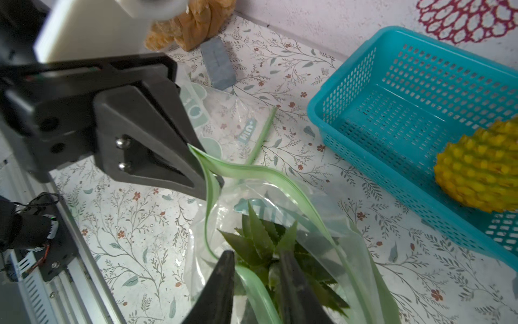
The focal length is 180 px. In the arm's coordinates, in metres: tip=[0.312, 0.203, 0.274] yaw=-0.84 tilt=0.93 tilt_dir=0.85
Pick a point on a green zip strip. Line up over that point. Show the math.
Green zip strip: pixel (213, 165)
Spot straight below the gripper: (279, 256)
Error right in the picture ≈ -0.030 m
Error up in the picture ≈ 0.051 m
Picture right, in the arm's axes = (cos(yaw), sin(yaw)) = (cos(-0.84), sin(-0.84)) = (0.667, -0.745)
Picture up, in the arm's axes = (-sin(yaw), cos(yaw)) = (0.745, 0.667)
Move = error right × picture right + error up × picture up = -0.030 × (0.667, -0.745) + 0.051 × (0.745, 0.667) = (0.018, 0.056) m
Goal = tip + move = (0.312, 0.203) + (0.018, 0.056) = (0.330, 0.259) m
Distance to move = √(0.018² + 0.056²) = 0.059 m
Lined up already (within 0.02 m)? 0.059 ≥ 0.02, so no
